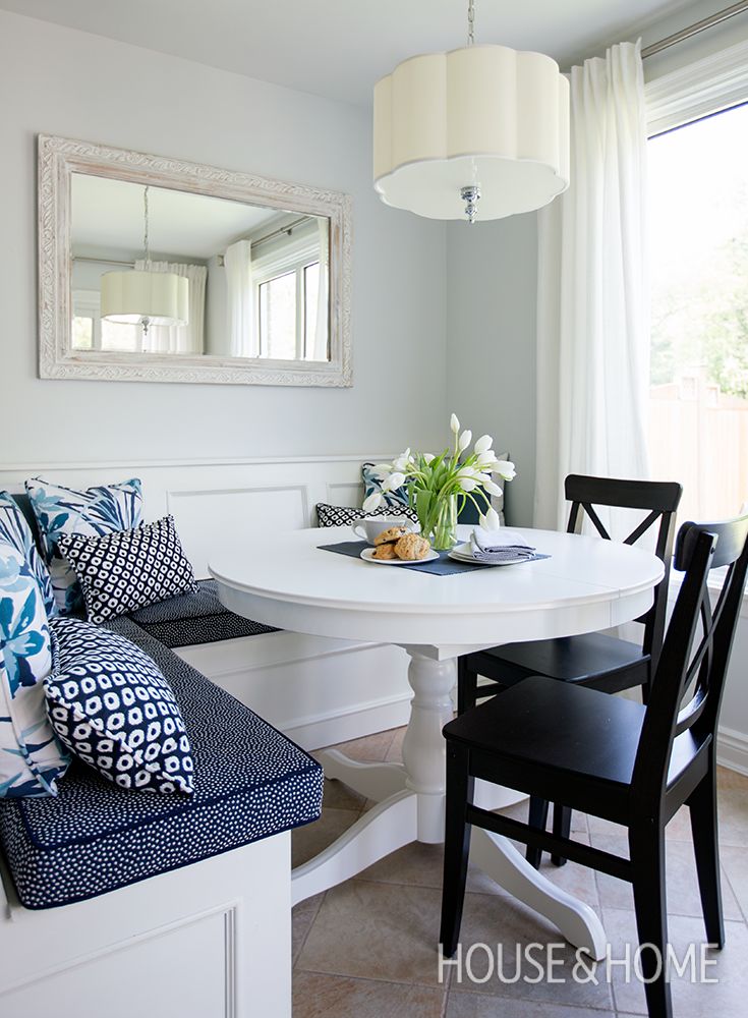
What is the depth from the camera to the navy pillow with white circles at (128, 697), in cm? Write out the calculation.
Edges: (118, 633), (119, 787)
Actual span across the line of sight: about 23.5 cm
Span in pixels = sqrt((119 - 118)^2 + (787 - 633)^2) = 154 px
Focal length: about 770 px
Depth = focal length * actual span / span in pixels = 770 * 23.5 / 154 = 117.5 cm
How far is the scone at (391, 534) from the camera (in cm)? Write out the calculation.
Edges: (373, 544), (408, 530)
Actual span across the line of sight: about 9.5 cm
Span in pixels = sqrt((408 - 373)^2 + (544 - 530)^2) = 38 px
Depth = focal length * actual span / span in pixels = 770 * 9.5 / 38 = 192.5 cm
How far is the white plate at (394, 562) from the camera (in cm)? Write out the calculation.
Edges: (360, 556), (438, 559)
Actual span across the line of sight: about 19.1 cm
Span in pixels = sqrt((438 - 360)^2 + (559 - 556)^2) = 78 px
Depth = focal length * actual span / span in pixels = 770 * 19.1 / 78 = 188.6 cm
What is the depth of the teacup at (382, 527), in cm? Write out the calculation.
Edges: (355, 535), (409, 519)
Actual span across the line of sight: about 15.0 cm
Span in pixels = sqrt((409 - 355)^2 + (535 - 519)^2) = 56 px
Depth = focal length * actual span / span in pixels = 770 * 15.0 / 56 = 206.2 cm
